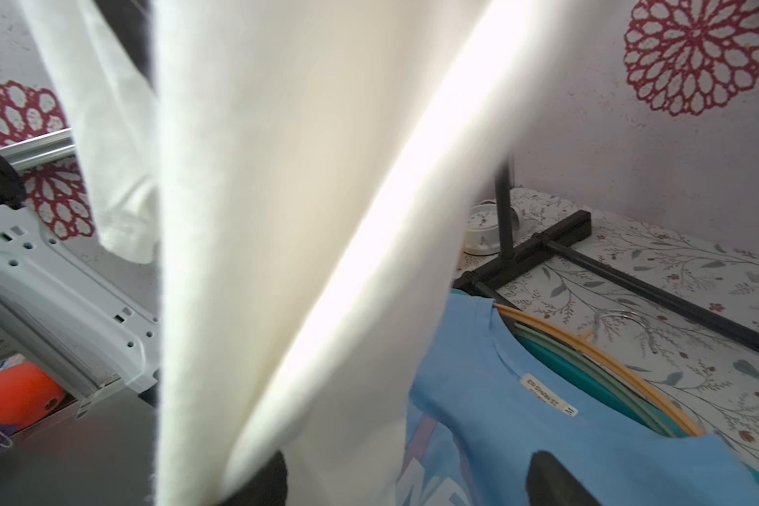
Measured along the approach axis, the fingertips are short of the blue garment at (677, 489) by 6.2 centimetres.
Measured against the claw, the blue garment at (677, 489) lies right.
